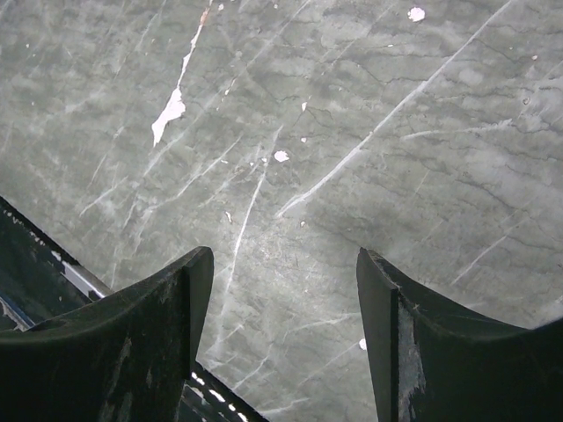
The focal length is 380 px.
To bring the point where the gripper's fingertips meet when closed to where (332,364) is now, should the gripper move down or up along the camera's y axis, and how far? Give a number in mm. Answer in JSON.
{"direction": "down", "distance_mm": 62}

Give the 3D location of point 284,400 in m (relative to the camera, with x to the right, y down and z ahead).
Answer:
(0.002, 0.104, 0.209)

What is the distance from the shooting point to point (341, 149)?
19.2 cm

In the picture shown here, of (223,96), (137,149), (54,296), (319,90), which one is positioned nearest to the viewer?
(319,90)

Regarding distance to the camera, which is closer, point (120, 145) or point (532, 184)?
point (532, 184)

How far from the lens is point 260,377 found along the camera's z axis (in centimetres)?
21.5

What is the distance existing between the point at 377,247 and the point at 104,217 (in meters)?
0.186

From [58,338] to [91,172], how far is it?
232mm

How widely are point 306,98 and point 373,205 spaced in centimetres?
6.7

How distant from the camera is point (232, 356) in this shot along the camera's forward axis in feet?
0.730

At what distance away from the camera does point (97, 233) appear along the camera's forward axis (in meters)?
0.268

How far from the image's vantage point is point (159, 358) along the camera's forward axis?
0.096 metres

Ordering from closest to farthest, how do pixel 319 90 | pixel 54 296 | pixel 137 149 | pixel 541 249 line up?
pixel 541 249 → pixel 319 90 → pixel 137 149 → pixel 54 296

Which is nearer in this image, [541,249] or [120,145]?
[541,249]

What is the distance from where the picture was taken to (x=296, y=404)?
206mm

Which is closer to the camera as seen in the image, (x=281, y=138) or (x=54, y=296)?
(x=281, y=138)

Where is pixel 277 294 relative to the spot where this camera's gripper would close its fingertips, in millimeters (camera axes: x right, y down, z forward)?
(-4, 28, 60)

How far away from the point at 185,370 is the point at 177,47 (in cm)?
19.4

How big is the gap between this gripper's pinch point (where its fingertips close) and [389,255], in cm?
6.1

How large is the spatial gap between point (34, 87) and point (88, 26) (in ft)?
0.222

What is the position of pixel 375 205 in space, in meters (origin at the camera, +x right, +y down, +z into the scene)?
(0.046, -0.003, 0.186)

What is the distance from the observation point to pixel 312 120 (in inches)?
7.82

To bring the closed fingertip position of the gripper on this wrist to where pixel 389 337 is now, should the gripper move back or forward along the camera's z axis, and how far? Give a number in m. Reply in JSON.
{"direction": "back", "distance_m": 0.056}

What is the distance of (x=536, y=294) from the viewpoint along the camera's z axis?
15.6 cm

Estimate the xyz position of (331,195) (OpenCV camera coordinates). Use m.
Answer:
(0.026, -0.008, 0.195)

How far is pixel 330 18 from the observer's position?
0.194 metres

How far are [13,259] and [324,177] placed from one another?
26.3 centimetres
